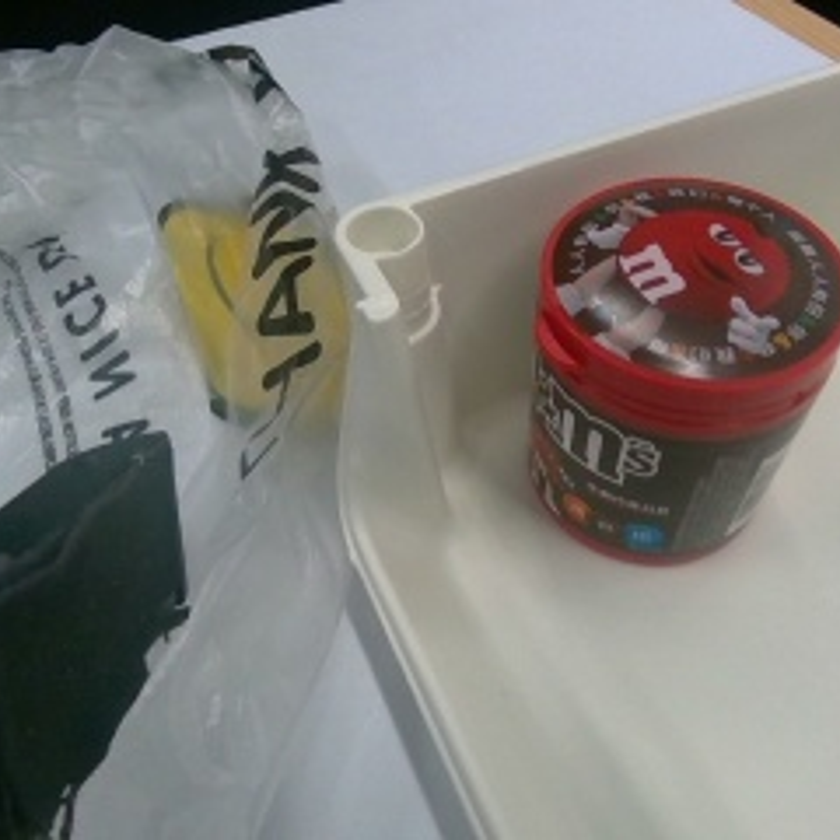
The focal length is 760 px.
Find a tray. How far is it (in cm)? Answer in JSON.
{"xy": [687, 701], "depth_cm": 17.6}
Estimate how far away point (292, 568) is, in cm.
16.1
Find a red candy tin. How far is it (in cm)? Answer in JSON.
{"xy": [694, 285], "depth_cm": 15.1}
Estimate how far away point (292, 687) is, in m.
0.166
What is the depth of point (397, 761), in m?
0.170
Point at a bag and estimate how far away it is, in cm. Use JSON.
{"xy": [33, 278], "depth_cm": 25.5}
